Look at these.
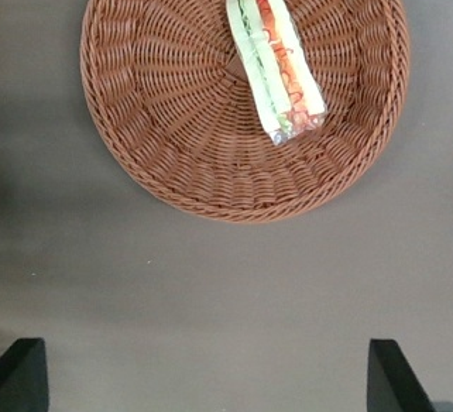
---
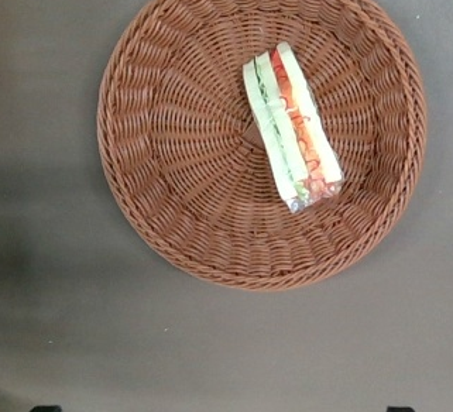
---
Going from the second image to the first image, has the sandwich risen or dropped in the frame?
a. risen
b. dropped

a.

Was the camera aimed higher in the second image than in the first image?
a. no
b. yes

b.

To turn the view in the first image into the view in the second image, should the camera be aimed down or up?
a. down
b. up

b.

